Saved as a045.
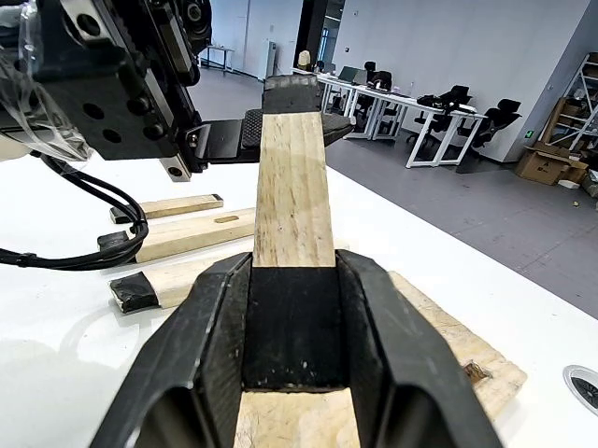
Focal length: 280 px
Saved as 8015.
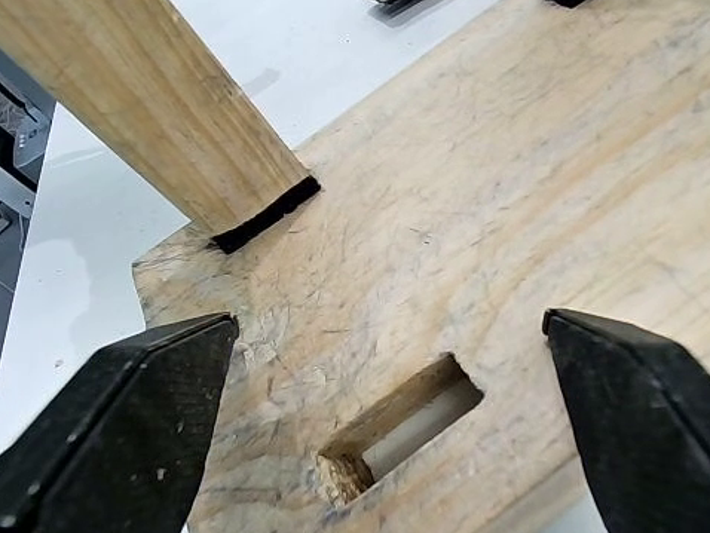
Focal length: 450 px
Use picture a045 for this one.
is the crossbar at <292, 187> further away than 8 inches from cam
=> no
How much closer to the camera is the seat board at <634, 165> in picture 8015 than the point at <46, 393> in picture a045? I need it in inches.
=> 2.6 inches
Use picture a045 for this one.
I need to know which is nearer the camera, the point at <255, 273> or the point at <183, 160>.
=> the point at <255, 273>
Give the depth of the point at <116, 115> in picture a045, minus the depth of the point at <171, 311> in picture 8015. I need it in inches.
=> -1.6 inches
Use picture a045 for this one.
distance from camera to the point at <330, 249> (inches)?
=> 3.8 inches
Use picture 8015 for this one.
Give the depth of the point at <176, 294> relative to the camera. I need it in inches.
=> 5.7 inches
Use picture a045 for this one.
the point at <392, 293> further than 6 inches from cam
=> no
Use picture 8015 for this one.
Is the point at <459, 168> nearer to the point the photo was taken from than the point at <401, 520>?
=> no
